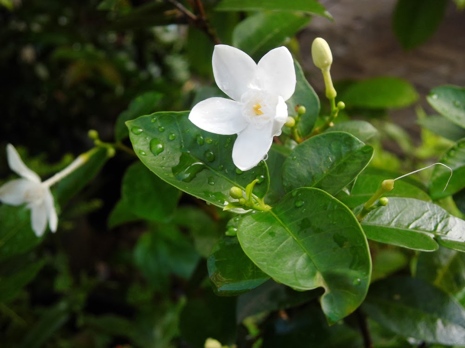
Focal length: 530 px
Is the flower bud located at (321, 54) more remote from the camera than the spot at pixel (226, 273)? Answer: yes
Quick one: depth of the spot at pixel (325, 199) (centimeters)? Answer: The z-distance from the camera to the spot at pixel (325, 199) is 13.5 centimetres.
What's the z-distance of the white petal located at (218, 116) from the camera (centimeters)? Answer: The white petal located at (218, 116) is at a depth of 15.2 centimetres.
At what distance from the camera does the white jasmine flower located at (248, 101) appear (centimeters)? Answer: From the viewpoint of this photo, the white jasmine flower located at (248, 101) is 15.2 centimetres away.
